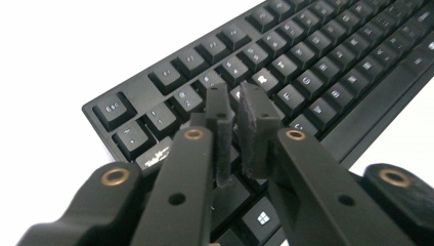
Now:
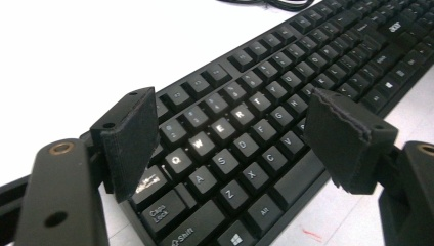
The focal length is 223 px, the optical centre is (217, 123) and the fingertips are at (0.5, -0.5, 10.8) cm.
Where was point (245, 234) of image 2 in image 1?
[272, 211]
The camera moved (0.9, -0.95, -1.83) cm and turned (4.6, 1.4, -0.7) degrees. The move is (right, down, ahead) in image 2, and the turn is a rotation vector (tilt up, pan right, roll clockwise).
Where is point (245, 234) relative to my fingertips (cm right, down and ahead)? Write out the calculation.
Same point in image 1: (272, 211)
Lens distortion: small
Corrected for the turn = (272, 211) rotated by (-4.6, -1.4, 0.7) degrees = (267, 232)
Disparity in x = 267 - 245 = 22 px
Pixels from centre = 267 - 217 = 50 px
Depth = (focal length · move right - pixels from centre · move ahead) / disparity = (223 · 0.9 - 50 · (-1.83)) / 22 = (200.7 - (-91.5)) / 22 = 292.2 / 22 = 13.3 cm
Right of the camera = (x - centre x) · depth / focal length = (245 - 217) · 13.3 / 223 = 1.7 cm
Down from the camera = (y - centre y) · depth / focal length = (234 - 123) · 13.3 / 223 = 6.6 cm
Offset = (right, down, depth) - fingertips = (1.7, 6.6, 13.3) - (0.5, -0.5, 10.8) = (1.2, 7.1, 2.5) cm
Would the fingertips close on that exact spot? no
